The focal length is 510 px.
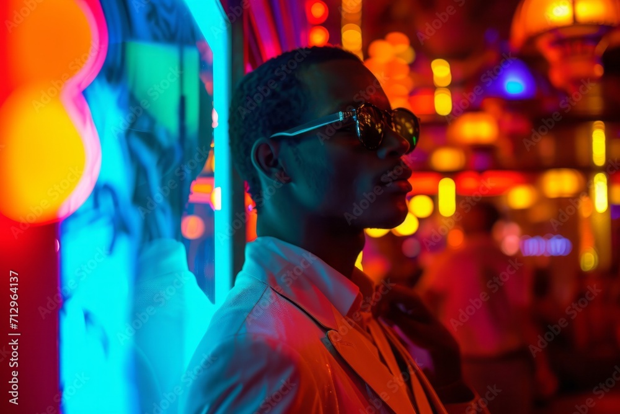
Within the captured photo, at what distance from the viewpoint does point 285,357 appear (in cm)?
96

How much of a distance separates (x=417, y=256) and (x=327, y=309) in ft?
24.8

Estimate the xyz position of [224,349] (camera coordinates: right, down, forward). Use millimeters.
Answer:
(-161, 269, 961)

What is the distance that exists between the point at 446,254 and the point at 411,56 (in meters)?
4.22

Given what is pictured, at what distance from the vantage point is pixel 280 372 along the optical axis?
94 centimetres

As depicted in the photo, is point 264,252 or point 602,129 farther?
point 602,129

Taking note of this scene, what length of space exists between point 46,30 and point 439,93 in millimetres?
6983

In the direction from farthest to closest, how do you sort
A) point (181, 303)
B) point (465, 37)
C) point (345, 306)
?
point (465, 37)
point (181, 303)
point (345, 306)

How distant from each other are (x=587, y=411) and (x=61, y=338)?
5353 millimetres

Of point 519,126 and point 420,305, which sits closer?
point 420,305

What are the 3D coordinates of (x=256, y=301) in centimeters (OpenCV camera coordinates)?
(-12, 21, 111)

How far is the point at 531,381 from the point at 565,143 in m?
6.18

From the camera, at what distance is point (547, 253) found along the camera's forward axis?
8.94m

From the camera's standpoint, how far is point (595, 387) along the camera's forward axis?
566cm

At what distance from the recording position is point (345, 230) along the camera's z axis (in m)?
1.39

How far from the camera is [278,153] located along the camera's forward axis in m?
1.41

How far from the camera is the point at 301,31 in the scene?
3512mm

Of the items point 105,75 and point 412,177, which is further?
point 412,177

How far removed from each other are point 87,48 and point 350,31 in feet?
14.7

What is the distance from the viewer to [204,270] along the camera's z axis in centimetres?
182

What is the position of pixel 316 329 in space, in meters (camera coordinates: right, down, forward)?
(0.01, 0.27, 1.13)

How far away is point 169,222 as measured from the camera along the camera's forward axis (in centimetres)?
151

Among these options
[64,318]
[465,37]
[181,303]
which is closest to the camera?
[64,318]
